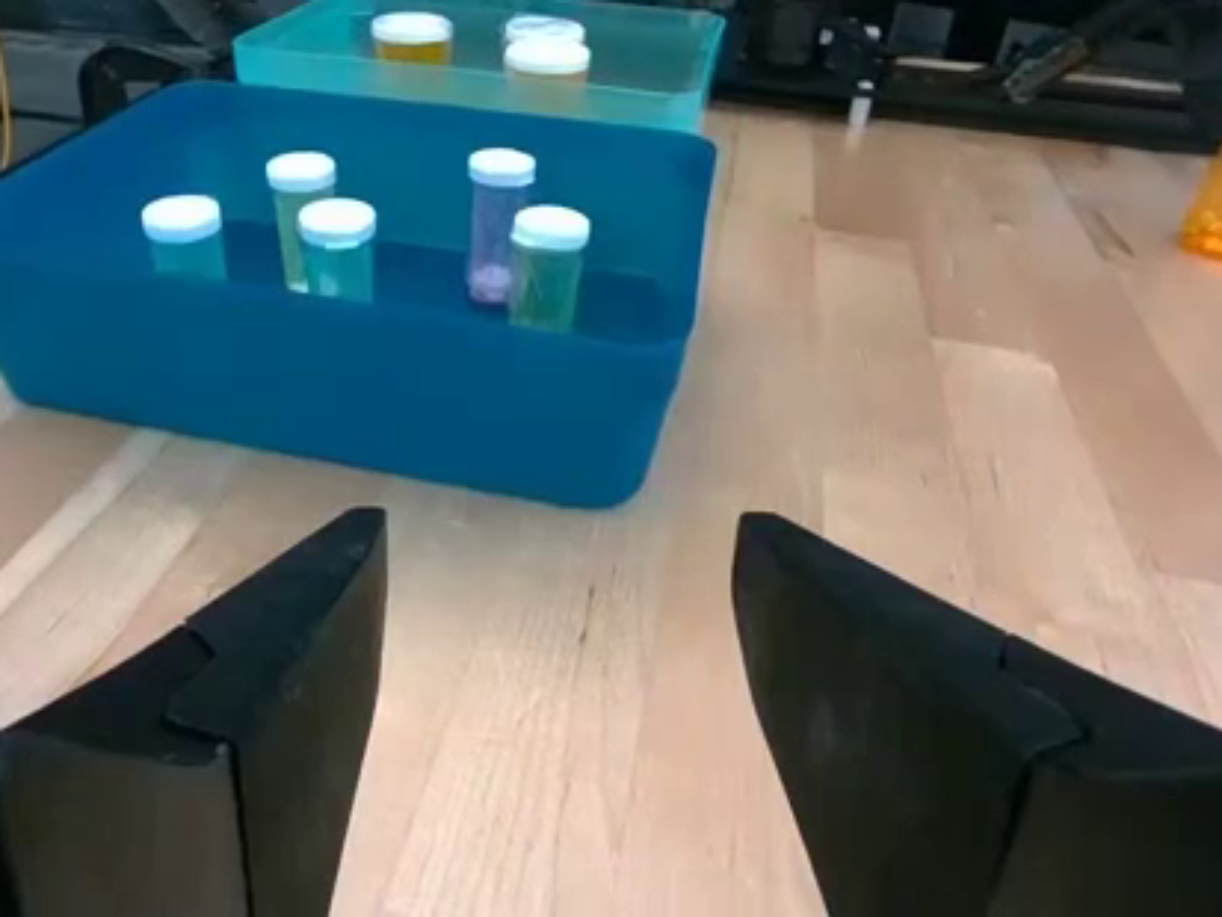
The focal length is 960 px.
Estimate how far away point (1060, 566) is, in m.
0.301
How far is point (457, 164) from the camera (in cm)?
44.5
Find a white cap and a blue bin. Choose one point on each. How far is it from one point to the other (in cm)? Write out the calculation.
White cap: pixel (181, 220), depth ≈ 33.8 cm
Blue bin: pixel (403, 386), depth ≈ 30.0 cm
Difference in the image plane ≈ 10.1 cm
Depth difference = 33.8 - 30.0 = 3.8 cm
Total distance = √(difference in the image plane² + depth difference²) = √(10.1² + 3.8²) = 10.8 cm
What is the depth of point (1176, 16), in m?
0.446
